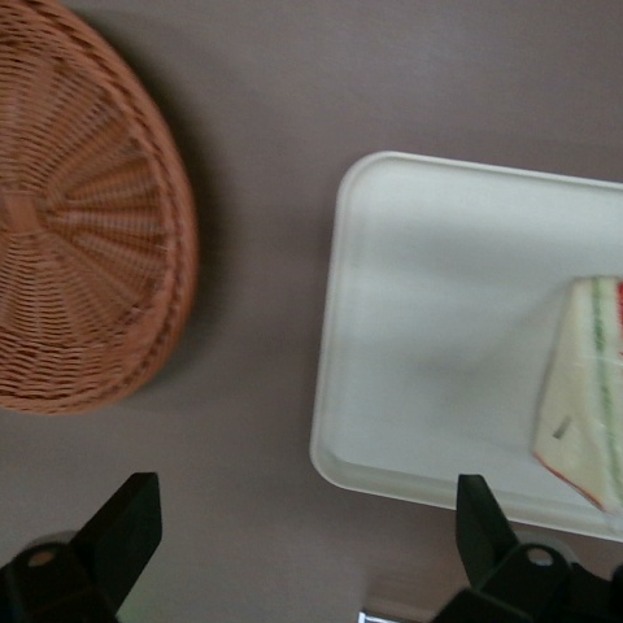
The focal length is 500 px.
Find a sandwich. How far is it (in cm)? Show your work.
Position in the image: (609, 390)
Endpoints: (598, 277), (601, 509)
Apparent size = sqrt((601 - 598)^2 + (509 - 277)^2) = 232 px
Actual size ≈ 14.6 cm
Distance from the camera = focal length * actual size / apparent size = 500 * 14.6 / 232 = 31.5 cm
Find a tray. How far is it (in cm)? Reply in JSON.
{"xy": [451, 284], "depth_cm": 35.4}
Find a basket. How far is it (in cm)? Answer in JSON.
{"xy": [42, 207], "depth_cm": 36.3}
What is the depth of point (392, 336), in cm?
37.4
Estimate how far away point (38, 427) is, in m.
0.455
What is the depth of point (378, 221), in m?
0.346
